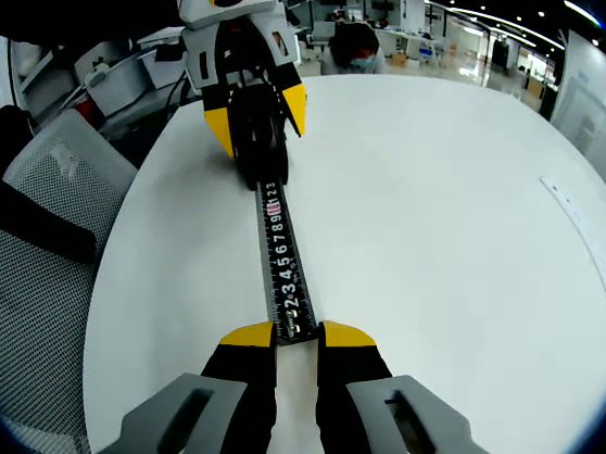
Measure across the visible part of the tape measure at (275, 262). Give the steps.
Real size ≈ 2.5 cm
Opposite edges: (263, 266), (298, 257)
Apparent size = √((298 - 263)² + (266 - 257)²) = 36 px
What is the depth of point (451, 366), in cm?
9.5
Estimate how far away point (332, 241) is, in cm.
16.9
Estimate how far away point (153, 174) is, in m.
0.270
